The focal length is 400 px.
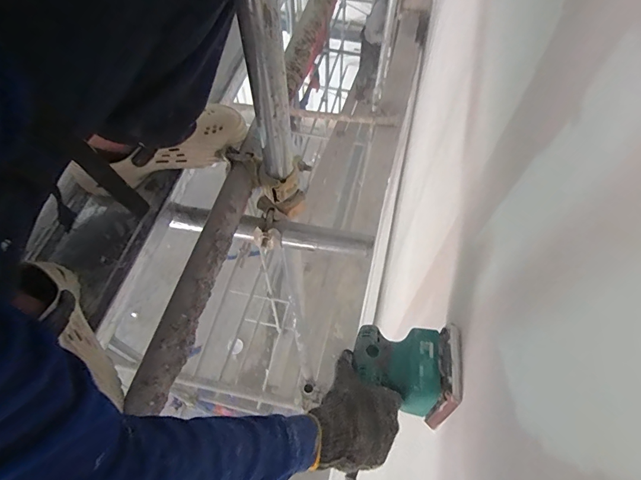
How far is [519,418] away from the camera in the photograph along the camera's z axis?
1.012ft

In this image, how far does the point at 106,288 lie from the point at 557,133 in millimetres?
573

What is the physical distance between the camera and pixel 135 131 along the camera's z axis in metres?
0.58

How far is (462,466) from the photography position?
40.4 cm

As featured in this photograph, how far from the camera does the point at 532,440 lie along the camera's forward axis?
283mm

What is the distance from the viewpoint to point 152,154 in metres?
0.61

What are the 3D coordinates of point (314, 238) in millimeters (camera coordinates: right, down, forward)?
(-10, -3, 654)

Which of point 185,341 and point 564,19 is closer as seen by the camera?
point 564,19

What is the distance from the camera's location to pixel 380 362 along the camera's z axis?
504mm

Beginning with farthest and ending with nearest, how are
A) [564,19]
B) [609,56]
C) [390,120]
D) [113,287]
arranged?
[390,120], [113,287], [564,19], [609,56]

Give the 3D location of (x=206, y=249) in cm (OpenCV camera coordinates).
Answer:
(-16.5, 1.3, 57.1)

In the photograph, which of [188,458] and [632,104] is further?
[188,458]

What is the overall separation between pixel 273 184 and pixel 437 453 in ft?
1.42

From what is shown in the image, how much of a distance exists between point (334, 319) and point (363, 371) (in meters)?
1.47

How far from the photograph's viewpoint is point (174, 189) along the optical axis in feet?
2.17

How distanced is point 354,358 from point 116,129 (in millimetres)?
464

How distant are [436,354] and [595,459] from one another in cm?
28.7

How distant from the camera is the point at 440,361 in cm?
49.1

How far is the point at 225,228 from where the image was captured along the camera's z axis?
0.60m

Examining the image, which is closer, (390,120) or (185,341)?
(185,341)

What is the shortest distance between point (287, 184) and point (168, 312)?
0.26m

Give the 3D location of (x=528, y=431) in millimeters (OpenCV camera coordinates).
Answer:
(152, 141, 291)

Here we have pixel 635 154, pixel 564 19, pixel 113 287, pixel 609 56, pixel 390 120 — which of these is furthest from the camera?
pixel 390 120
